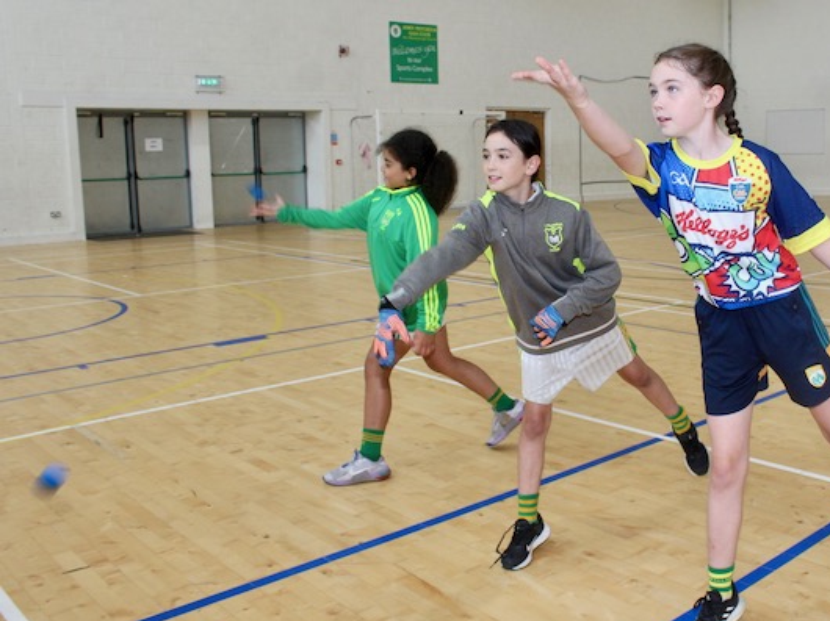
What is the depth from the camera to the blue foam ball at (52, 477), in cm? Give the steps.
Edge pixels: (37, 477), (67, 477)
Actual size across the line of sight ≈ 9.5 cm
Apparent size = 67 − 37 = 30 px
Focal length ≈ 940 px
Distance from the camera = focal length × actual size ÷ apparent size = 940 × 9.5 ÷ 30 = 297.7 cm
